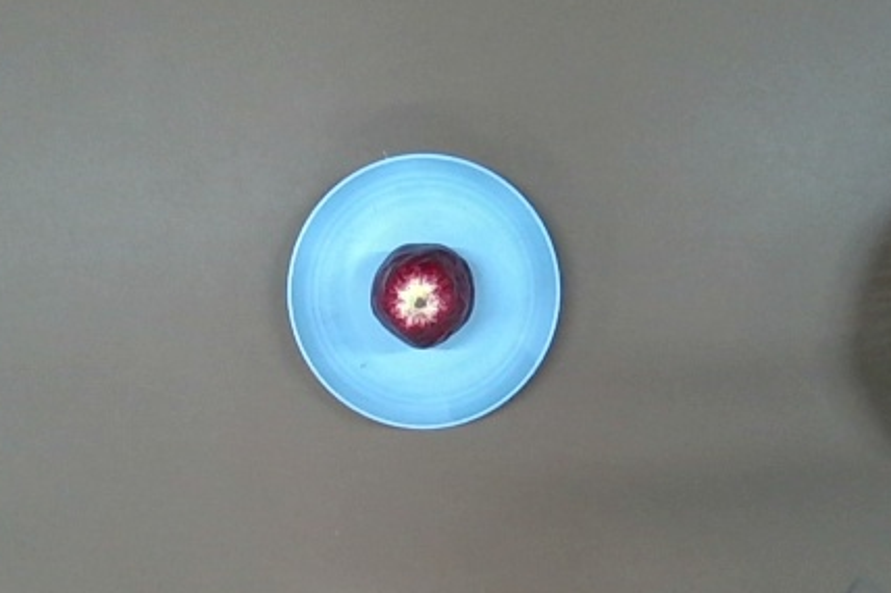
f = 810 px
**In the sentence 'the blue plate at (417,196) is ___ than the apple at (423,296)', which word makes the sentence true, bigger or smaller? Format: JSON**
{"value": "bigger"}

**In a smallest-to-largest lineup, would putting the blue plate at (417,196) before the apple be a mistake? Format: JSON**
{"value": "yes"}

